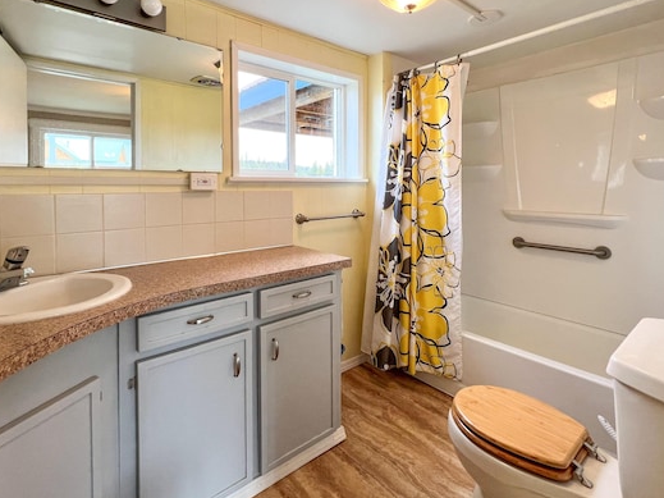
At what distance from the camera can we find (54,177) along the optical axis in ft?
4.52

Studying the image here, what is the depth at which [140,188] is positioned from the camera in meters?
1.59

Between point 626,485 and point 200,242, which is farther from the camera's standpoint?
point 200,242

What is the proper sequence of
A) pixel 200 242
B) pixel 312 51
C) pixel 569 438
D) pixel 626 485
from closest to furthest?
pixel 626 485 < pixel 569 438 < pixel 200 242 < pixel 312 51

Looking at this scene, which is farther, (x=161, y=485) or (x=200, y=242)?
(x=200, y=242)

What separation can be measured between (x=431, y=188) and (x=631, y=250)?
119cm

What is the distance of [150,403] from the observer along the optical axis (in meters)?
1.16

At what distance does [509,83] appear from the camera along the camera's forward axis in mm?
2478

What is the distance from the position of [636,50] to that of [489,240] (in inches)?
53.6

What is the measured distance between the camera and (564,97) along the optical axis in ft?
7.36

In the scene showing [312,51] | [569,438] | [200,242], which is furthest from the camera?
[312,51]

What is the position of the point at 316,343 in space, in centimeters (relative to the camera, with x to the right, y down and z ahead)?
(-7, 43, 163)

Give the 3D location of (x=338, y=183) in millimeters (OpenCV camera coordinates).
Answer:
(42, -437, 2351)

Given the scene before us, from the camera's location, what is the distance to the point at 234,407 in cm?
137

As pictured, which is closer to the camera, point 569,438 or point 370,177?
point 569,438

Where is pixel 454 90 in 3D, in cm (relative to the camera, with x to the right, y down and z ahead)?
(69, -89, 198)

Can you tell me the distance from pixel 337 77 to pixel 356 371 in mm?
1994

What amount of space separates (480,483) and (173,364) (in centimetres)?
111

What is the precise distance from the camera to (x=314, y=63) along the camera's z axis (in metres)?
2.15

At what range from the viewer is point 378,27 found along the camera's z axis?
1970 millimetres

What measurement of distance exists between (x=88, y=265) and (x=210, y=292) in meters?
0.61

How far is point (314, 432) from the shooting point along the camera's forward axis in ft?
5.45

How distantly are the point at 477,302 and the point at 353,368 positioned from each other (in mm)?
1096
